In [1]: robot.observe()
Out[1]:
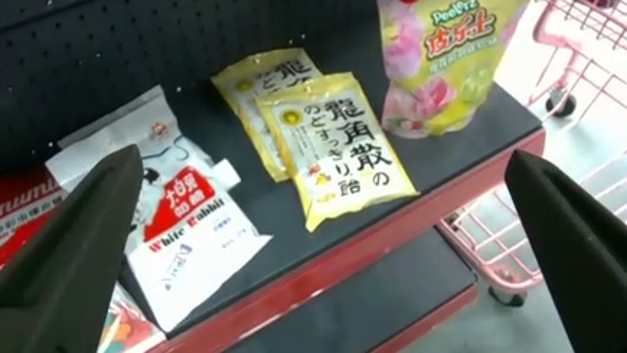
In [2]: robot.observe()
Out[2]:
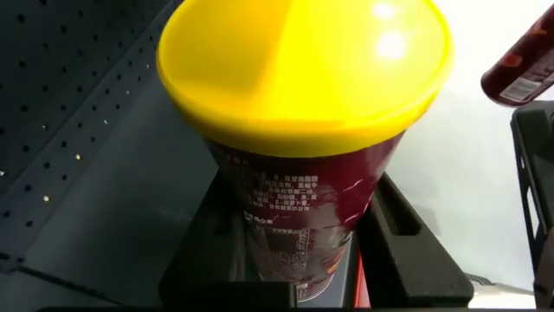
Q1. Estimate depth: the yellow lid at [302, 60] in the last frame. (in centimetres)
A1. 5.5 centimetres.

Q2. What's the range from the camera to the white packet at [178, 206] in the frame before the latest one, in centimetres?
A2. 47.0 centimetres.

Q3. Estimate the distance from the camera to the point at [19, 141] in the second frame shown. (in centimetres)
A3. 24.2 centimetres.

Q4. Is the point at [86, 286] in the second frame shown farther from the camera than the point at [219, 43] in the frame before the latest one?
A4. No.

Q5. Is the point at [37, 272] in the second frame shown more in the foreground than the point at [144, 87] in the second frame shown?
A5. Yes.

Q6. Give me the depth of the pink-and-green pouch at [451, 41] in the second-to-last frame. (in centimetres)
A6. 50.3 centimetres.

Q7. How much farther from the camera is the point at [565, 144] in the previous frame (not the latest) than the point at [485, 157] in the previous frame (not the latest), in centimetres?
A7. 61.1 centimetres.

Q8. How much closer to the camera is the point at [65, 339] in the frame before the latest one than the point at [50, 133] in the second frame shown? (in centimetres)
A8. 18.7 centimetres.

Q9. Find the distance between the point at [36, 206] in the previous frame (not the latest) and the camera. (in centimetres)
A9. 48.8 centimetres.

